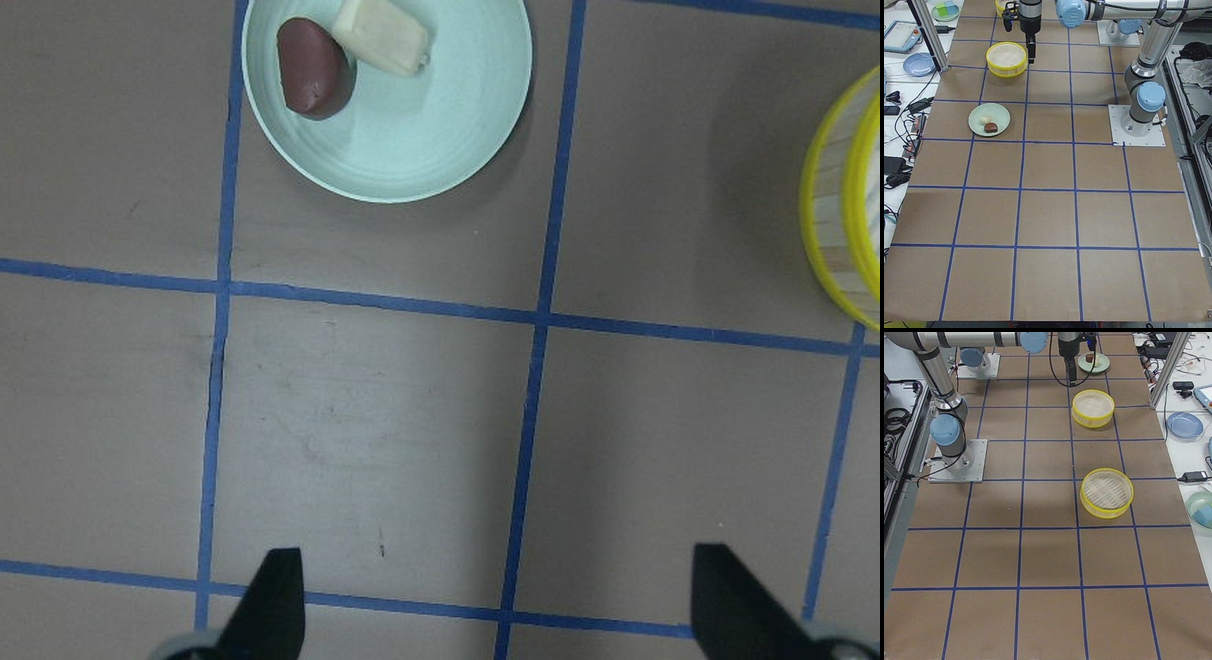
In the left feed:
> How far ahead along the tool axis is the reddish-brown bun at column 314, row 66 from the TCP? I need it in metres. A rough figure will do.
0.28 m along the approach axis.
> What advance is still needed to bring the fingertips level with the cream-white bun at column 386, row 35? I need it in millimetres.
The cream-white bun at column 386, row 35: 289 mm.
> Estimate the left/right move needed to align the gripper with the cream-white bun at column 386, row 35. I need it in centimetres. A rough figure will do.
It comes to 5 cm to the left.
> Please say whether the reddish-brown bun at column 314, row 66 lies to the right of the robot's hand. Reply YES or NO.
NO
